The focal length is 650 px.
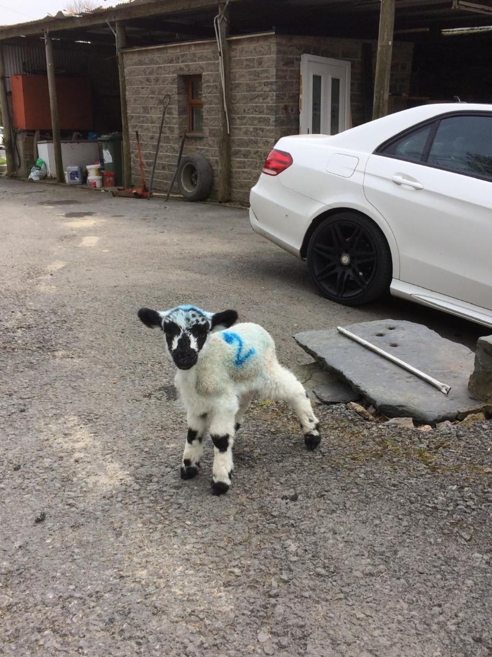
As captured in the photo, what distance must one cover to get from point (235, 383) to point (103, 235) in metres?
6.83

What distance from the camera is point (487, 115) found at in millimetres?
4983

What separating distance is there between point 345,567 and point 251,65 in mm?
10906

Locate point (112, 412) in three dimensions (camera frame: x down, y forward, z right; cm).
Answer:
(50, 385, -79)

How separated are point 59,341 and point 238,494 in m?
2.53

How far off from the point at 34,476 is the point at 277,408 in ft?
4.88

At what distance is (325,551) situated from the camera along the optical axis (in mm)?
2604

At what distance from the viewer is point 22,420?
373cm

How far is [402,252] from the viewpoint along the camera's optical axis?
5.33m

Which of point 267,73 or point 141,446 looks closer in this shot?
point 141,446

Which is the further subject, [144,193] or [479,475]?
[144,193]

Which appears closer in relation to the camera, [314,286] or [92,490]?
[92,490]

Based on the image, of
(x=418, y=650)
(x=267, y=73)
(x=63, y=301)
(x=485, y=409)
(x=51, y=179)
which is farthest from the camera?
(x=51, y=179)

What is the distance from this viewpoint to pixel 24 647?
2.11 meters

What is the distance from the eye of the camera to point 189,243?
885cm

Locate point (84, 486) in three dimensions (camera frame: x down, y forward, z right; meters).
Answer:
(0.75, 3.06, -0.77)

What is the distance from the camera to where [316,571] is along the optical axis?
8.15ft

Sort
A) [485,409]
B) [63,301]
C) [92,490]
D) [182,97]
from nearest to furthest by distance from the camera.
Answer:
1. [92,490]
2. [485,409]
3. [63,301]
4. [182,97]

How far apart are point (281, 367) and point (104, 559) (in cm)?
131

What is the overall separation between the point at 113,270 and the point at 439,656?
581 centimetres

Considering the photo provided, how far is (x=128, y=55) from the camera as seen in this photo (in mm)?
14524

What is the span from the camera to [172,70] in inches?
532

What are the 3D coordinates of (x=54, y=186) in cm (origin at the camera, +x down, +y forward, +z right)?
(-362, 1660, -490)
